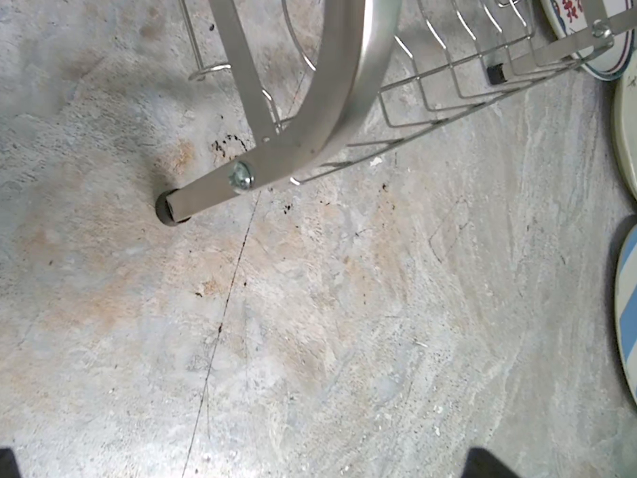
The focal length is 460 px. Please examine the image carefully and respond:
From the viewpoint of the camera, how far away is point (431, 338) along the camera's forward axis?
32.7 centimetres

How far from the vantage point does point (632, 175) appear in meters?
0.53

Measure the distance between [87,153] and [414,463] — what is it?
258 mm

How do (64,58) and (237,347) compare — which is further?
(237,347)

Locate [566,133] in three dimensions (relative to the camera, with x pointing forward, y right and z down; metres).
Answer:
(0.478, 0.229, -0.096)

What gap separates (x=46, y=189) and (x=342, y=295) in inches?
6.70

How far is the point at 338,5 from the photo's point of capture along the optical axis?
0.307ft

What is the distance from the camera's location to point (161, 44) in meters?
0.21

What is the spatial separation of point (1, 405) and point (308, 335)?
0.15m

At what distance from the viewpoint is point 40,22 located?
17.4 centimetres

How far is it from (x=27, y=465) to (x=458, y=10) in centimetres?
39.6

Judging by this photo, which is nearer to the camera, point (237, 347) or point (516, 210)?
point (237, 347)

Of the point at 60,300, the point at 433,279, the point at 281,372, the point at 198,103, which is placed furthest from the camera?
the point at 433,279

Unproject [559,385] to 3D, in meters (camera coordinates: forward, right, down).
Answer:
(0.428, 0.193, 0.111)

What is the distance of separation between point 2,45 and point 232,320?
0.15 meters

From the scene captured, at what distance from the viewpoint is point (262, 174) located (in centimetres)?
13.6

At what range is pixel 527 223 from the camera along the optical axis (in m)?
0.42

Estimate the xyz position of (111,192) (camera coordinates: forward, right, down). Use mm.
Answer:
(192, -93, -19)

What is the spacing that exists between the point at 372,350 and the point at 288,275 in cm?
7.5

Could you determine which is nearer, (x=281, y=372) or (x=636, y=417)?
(x=281, y=372)

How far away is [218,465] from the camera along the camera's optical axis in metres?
0.22

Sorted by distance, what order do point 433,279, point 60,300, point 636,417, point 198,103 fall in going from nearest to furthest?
1. point 60,300
2. point 198,103
3. point 433,279
4. point 636,417

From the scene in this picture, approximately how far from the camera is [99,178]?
0.618ft
